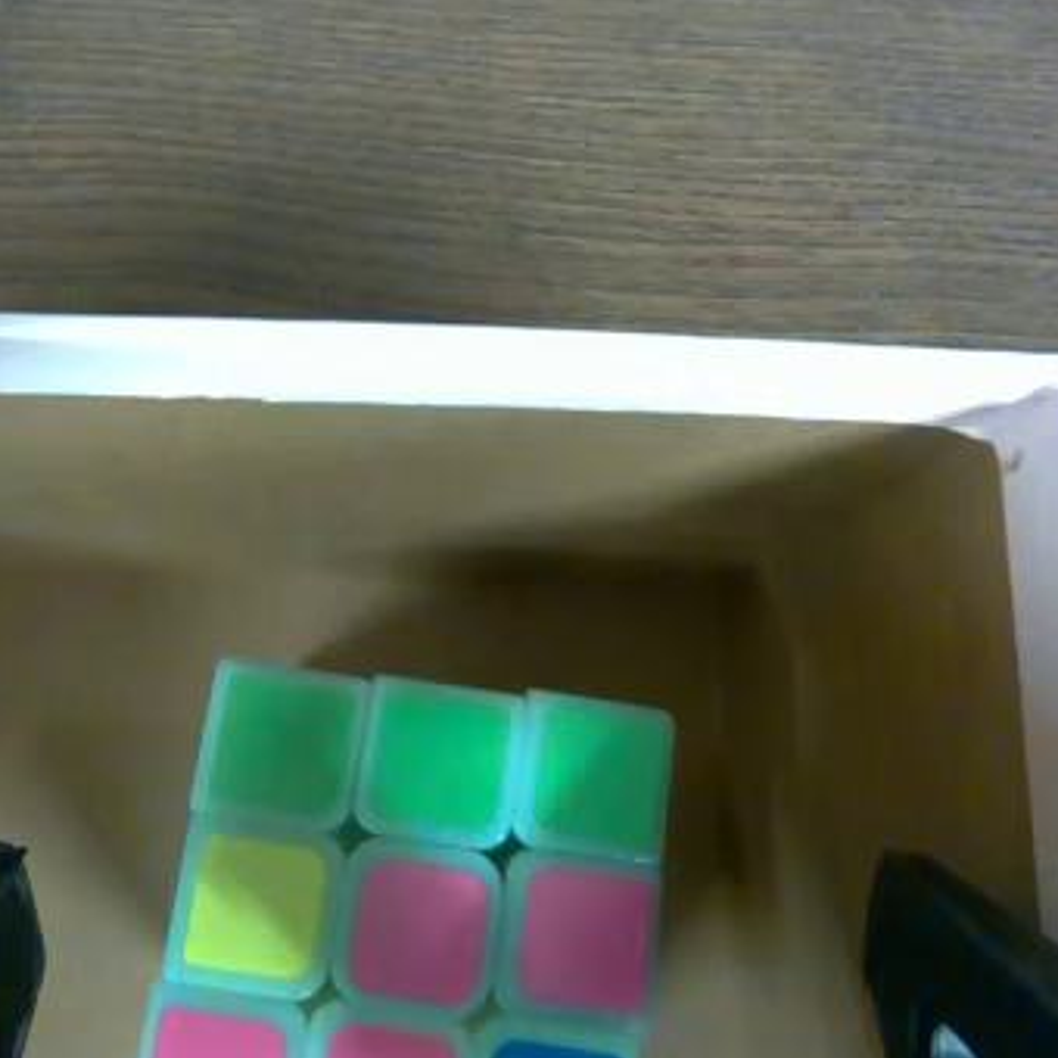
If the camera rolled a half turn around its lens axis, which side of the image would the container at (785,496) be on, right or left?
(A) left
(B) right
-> (A)
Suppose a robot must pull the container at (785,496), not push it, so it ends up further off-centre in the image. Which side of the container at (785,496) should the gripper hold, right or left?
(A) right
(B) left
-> (A)
